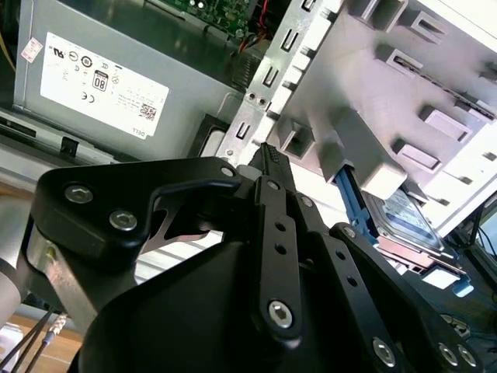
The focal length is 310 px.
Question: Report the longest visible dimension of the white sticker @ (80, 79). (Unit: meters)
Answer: That's around 0.078 meters.

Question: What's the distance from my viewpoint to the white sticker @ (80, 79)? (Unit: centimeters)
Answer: Estimated at 19.6 centimeters.

